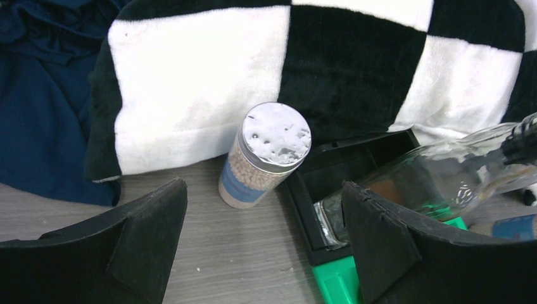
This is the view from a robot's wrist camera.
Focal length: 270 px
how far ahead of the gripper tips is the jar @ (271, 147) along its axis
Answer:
54 mm.
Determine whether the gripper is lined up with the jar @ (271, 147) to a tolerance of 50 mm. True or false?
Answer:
True.
